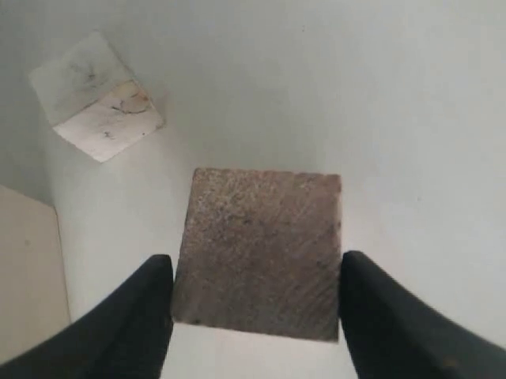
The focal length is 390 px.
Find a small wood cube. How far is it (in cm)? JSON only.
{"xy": [261, 256], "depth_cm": 10.8}
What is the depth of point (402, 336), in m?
0.076
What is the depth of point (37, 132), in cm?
22.0
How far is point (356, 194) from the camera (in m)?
0.173
